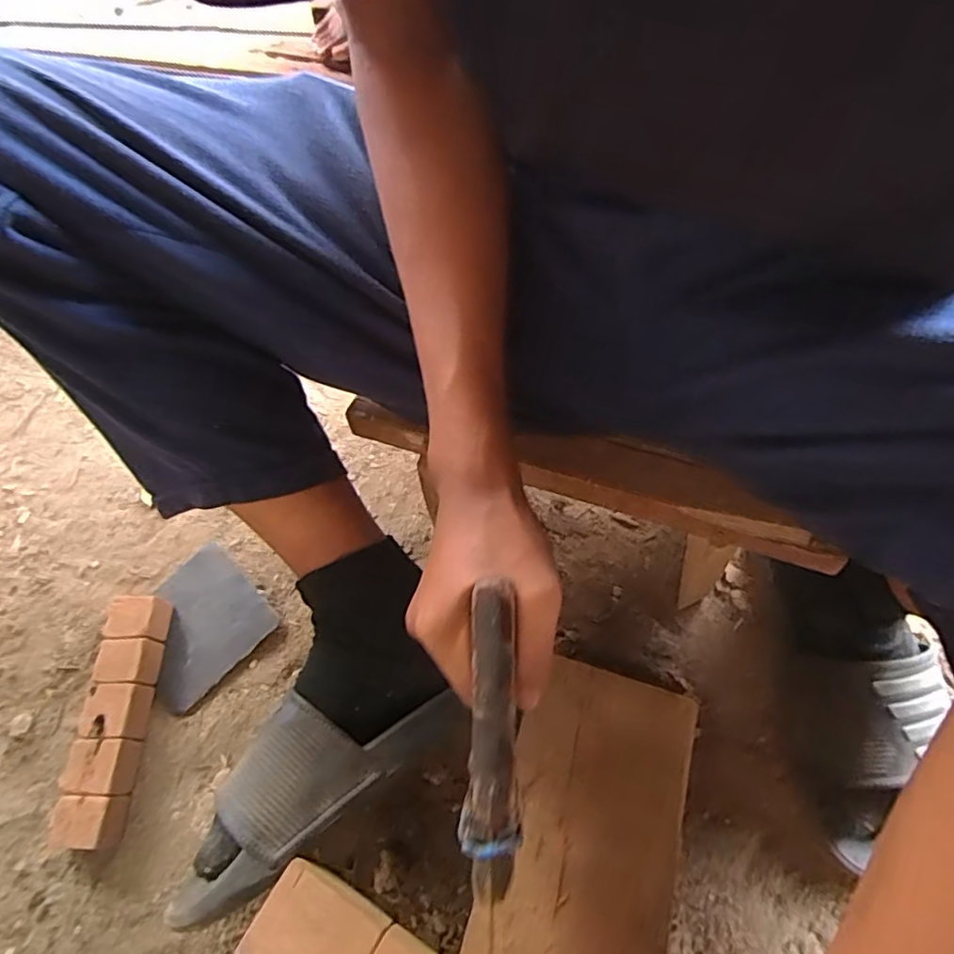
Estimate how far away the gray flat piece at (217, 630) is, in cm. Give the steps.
Edges: (157, 699), (265, 596)
True span ≈ 13.3 cm
Span in the image = √((265 − 157)² + (699 − 596)²) = 149 px
Focal length ≈ 590 px
Distance from the camera = focal length × true span / span in the image = 590 × 13.3 / 149 = 52.7 cm
